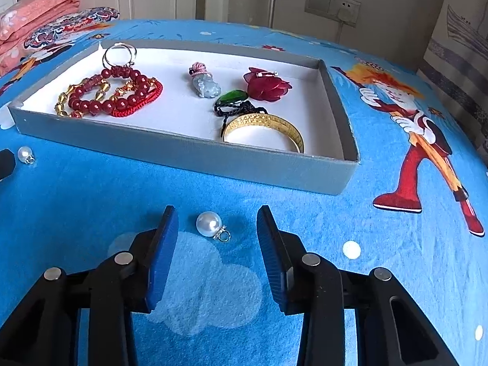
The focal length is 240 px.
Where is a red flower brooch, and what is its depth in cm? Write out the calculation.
Position in the image: (267, 86)
Edge pixels: (245, 81), (287, 91)
Span in the image = √((287 - 245)² + (91 - 81)²) = 43 px
True span ≈ 3.9 cm
Distance = focal length · true span / span in the image = 240 · 3.9 / 43 = 21.8 cm
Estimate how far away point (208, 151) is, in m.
0.141
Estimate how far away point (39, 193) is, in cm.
13.8
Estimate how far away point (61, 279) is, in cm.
6.1
